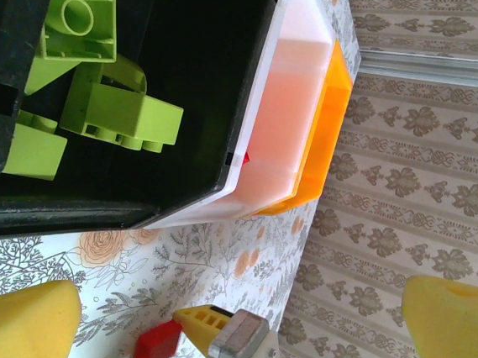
1. Which direction in the image should the red lego at (156, 346) move to be in line with the gripper? Say right or left.
Right
2. Horizontally in the image, which side of the black container at (208, 23) is the gripper on?
Right
3. The black container at (208, 23) won't move. To reach it, does the red lego at (156, 346) go up or down in the image?
Up
